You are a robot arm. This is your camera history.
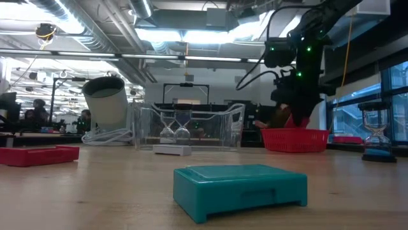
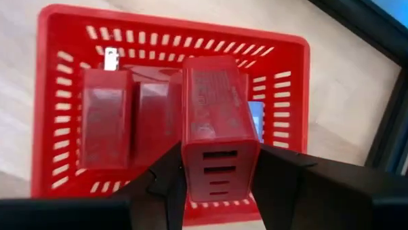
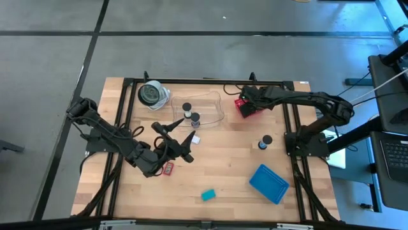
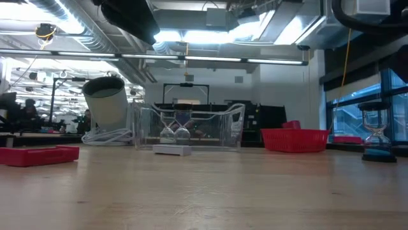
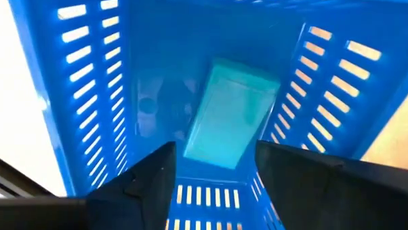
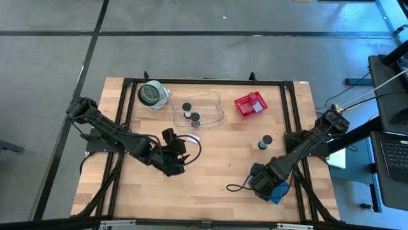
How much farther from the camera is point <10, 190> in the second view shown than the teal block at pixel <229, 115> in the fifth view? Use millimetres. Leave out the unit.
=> 29
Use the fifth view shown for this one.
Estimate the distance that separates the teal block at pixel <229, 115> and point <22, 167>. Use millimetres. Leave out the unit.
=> 167
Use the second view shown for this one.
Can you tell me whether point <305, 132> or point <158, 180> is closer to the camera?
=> point <158, 180>
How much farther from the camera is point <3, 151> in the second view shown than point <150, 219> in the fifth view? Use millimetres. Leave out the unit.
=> 80
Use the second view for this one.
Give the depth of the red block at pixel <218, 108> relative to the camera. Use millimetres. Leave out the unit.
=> 83
